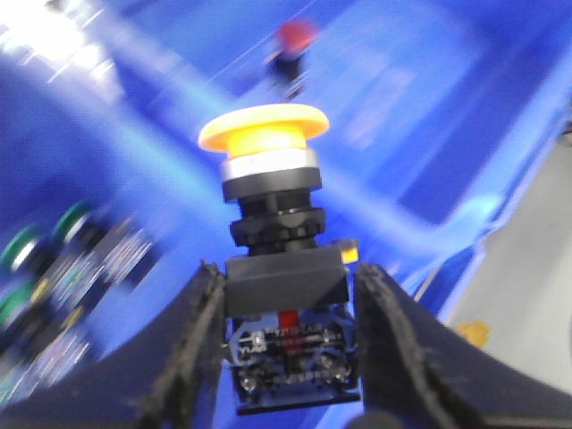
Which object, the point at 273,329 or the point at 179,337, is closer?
the point at 179,337

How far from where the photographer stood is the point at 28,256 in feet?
1.123

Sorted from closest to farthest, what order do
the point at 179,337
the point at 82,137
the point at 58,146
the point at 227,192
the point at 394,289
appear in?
the point at 179,337 → the point at 394,289 → the point at 227,192 → the point at 82,137 → the point at 58,146

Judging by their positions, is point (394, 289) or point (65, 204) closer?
point (394, 289)

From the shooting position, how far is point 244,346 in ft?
0.370

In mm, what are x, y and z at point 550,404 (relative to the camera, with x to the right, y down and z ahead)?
(32, 25, 54)

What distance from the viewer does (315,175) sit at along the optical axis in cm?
12.1

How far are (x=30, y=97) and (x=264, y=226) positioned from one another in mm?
246

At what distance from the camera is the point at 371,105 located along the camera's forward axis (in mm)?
493

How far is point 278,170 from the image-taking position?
115 millimetres

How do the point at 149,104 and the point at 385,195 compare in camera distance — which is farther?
the point at 385,195

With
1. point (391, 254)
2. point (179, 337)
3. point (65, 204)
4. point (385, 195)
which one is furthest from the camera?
point (385, 195)

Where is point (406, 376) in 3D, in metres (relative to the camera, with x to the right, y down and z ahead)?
(0.020, 0.030, 0.074)

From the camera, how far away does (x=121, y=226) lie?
355 millimetres

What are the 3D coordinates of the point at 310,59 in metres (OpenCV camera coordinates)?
(0.028, -0.162, 0.524)

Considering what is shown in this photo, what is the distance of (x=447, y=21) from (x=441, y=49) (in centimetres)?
5.3

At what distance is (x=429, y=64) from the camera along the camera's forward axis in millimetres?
533

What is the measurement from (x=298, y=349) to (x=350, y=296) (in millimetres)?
19

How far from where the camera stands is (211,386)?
0.097 m

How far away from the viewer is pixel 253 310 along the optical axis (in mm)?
110

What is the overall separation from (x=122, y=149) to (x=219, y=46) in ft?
0.836

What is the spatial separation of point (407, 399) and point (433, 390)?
0.54 inches
